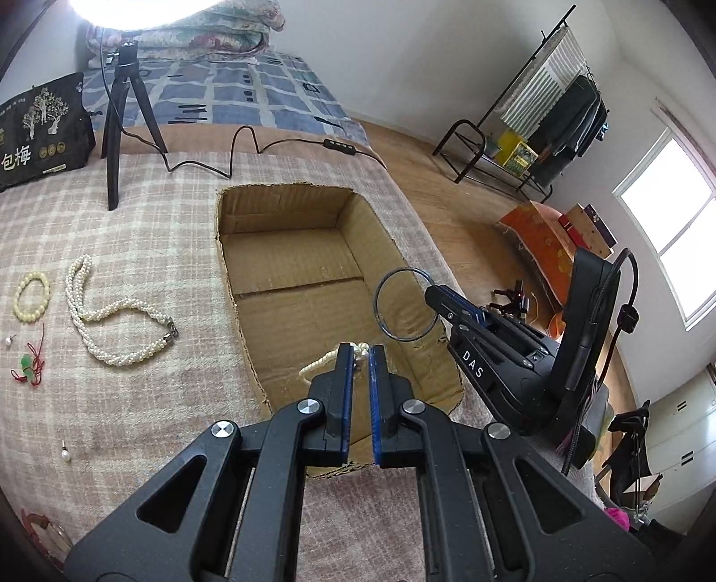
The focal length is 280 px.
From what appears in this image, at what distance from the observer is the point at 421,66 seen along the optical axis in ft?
4.256

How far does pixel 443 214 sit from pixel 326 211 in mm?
1079

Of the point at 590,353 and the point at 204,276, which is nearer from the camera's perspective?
the point at 590,353

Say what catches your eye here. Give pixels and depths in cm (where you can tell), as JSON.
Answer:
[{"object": "bangle", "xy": [406, 305]}, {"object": "tripod", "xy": [117, 117]}, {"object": "bead bracelet", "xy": [31, 297]}, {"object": "blanket-covered bed", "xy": [134, 223], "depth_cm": 22.4}, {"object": "bag", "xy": [43, 130]}, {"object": "open cardboard box", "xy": [286, 268], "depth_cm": 28.0}]

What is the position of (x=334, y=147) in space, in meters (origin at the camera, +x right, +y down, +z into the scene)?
(-0.048, -0.258, 0.482)

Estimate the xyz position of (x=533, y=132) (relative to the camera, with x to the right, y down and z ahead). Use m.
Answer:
(1.343, -1.156, 1.583)

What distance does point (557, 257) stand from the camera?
1201 mm

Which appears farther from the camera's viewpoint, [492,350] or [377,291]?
[377,291]

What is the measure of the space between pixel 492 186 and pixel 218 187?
2250mm

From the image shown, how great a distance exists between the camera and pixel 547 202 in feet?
7.557

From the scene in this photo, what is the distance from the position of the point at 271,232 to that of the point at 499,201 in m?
2.067

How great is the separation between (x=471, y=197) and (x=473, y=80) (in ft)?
2.967

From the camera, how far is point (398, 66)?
1.281 m

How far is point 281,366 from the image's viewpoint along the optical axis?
0.729 ft

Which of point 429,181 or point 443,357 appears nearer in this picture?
point 443,357

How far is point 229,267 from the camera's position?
0.817ft

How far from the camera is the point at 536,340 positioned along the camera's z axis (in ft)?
0.593

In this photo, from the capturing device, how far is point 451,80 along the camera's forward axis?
1.425 metres
